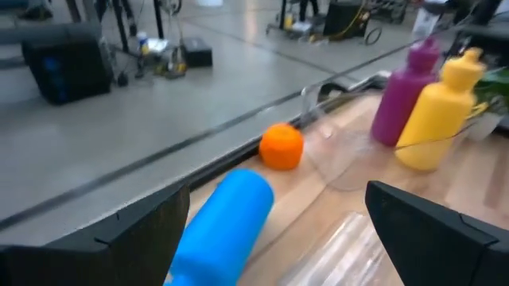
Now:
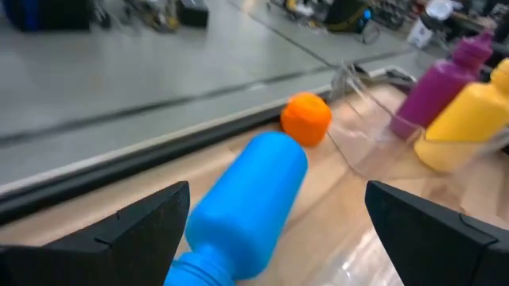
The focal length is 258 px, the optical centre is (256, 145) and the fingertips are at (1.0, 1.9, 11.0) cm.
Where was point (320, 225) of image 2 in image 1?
[296, 243]
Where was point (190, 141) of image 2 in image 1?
[187, 182]
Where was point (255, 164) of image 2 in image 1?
[221, 202]
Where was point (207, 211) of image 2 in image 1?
[182, 248]
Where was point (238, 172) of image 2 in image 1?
[210, 212]
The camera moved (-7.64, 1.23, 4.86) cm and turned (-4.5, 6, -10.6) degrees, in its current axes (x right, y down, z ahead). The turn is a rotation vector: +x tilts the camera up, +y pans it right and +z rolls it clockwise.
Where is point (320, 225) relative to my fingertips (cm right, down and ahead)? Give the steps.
Same point in image 1: (296, 243)
Lens distortion: small
Corrected for the turn = (296, 243) rotated by (4.5, -6, 10.6) degrees = (252, 223)
Parallax in x = 252 - 320 = -68 px
Pixels from centre = 252 - 256 = -4 px
Depth = (focal length · move right - pixels from centre · move ahead) / parallax = (258 · (-7.64) - (-4) · 4.86) / (-68) = (-1971.12 - (-19.44)) / (-68) = -1951.68 / (-68) = 28.7 cm
Right of the camera = (x - centre x) · depth / focal length = (320 - 256) · 28.7 / 258 = 7.1 cm
Down from the camera = (y - centre y) · depth / focal length = (225 - 145) · 28.7 / 258 = 8.9 cm
Offset = (right, down, depth) - fingertips = (7.1, 8.9, 28.7) - (1.0, 1.9, 11.0) = (6.1, 7.0, 17.7) cm
Between the fingers? no
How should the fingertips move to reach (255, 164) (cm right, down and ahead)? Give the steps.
Same point in image 1: (221, 202)
Lens distortion: small
Corrected for the turn = (221, 202) rotated by (4.5, -6, 10.6) degrees = (186, 172)
Parallax in x = 186 - 255 = -69 px
Pixels from centre = 186 - 256 = -70 px
Depth = (focal length · move right - pixels from centre · move ahead) / parallax = (258 · (-7.64) - (-70) · 4.86) / (-69) = (-1971.12 - (-340.2)) / (-69) = -1630.92 / (-69) = 23.6 cm
Right of the camera = (x - centre x) · depth / focal length = (255 - 256) · 23.6 / 258 = -0.1 cm
Down from the camera = (y - centre y) · depth / focal length = (164 - 145) · 23.6 / 258 = 1.7 cm
Offset = (right, down, depth) - fingertips = (-0.1, 1.7, 23.6) - (1.0, 1.9, 11.0) = (-1.1, -0.2, 12.6) cm
Between the fingers? no
